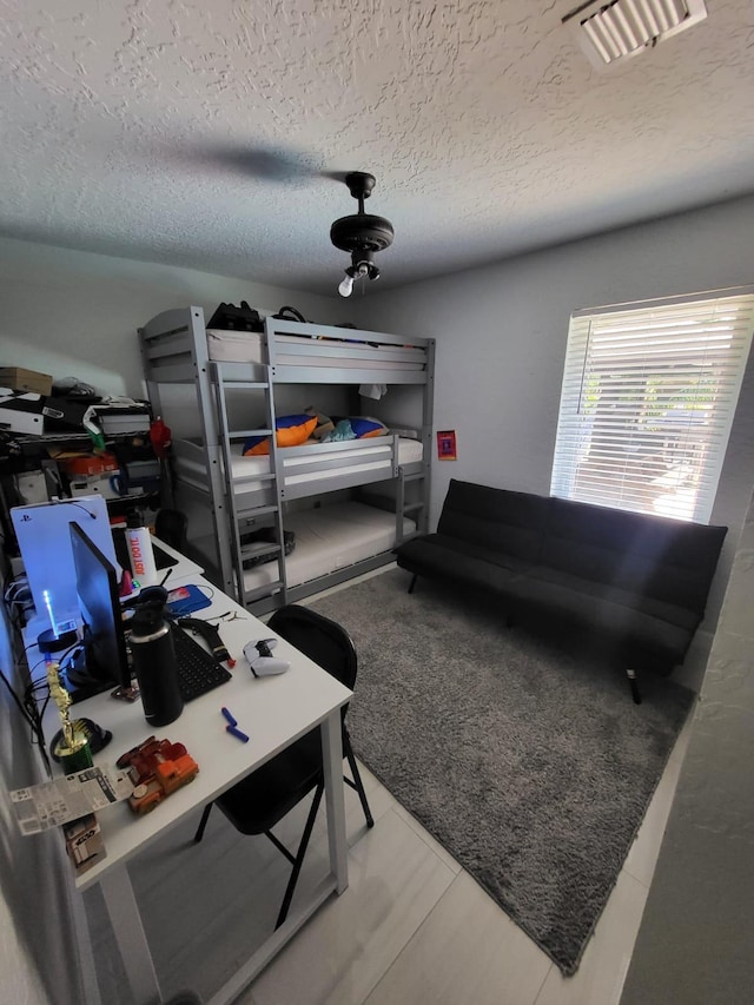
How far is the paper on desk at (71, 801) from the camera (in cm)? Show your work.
Edge pixels: (13, 815), (130, 779)
Physical span ≈ 23.3 cm
Span in pixels = √((130 - 13)² + (815 - 779)²) = 122 px
Focal length ≈ 380 px
Depth = focal length · physical span / span in pixels = 380 · 23.3 / 122 = 72.6 cm
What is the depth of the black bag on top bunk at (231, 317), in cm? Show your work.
Edge pixels: (207, 323), (263, 327)
Physical span ≈ 34.4 cm
Span in pixels = √((263 - 207)² + (327 - 323)²) = 56 px
Depth = focal length · physical span / span in pixels = 380 · 34.4 / 56 = 233.4 cm
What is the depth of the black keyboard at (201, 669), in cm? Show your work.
Edge pixels: (174, 625), (186, 704)
Physical span ≈ 24.0 cm
Span in pixels = √((186 - 174)² + (704 - 625)²) = 80 px
Depth = focal length · physical span / span in pixels = 380 · 24.0 / 80 = 114.0 cm
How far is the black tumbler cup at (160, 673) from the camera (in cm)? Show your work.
Edge pixels: (144, 605), (168, 725)
Physical span ≈ 29.5 cm
Span in pixels = √((168 - 144)² + (725 - 605)²) = 122 px
Depth = focal length · physical span / span in pixels = 380 · 29.5 / 122 = 91.9 cm
